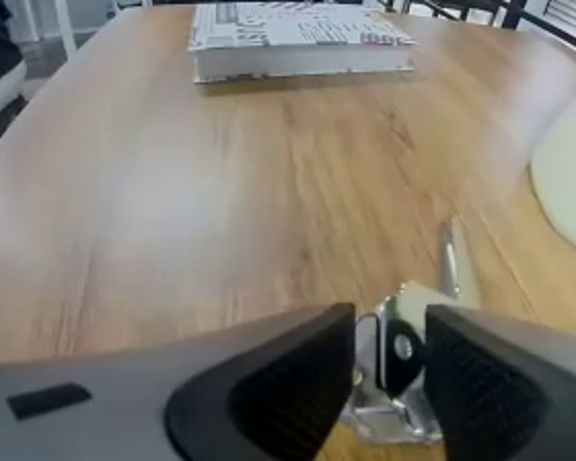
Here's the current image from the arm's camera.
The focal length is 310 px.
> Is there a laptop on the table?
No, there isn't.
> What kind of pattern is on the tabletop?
Wood grain
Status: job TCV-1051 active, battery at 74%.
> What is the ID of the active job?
TCV-1051
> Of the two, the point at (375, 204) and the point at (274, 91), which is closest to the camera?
the point at (375, 204)
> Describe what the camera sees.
A wooden table fills most of the view, with a flat box covered in newspaper-style print near the far end. In the foreground, dark gripper fingers are around a shiny metal object, and part of a pale rounded object shows at the right edge.
